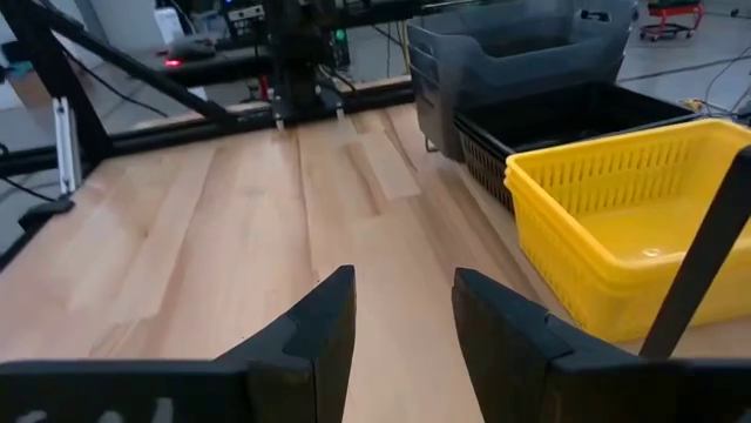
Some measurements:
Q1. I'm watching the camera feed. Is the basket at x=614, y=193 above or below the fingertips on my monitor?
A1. Above

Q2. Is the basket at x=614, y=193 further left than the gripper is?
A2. No

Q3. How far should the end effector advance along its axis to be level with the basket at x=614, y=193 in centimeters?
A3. Approximately 17.1 centimetres

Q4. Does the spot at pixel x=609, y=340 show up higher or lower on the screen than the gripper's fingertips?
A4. Lower

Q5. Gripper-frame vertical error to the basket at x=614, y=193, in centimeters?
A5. Down by 2.8 centimetres

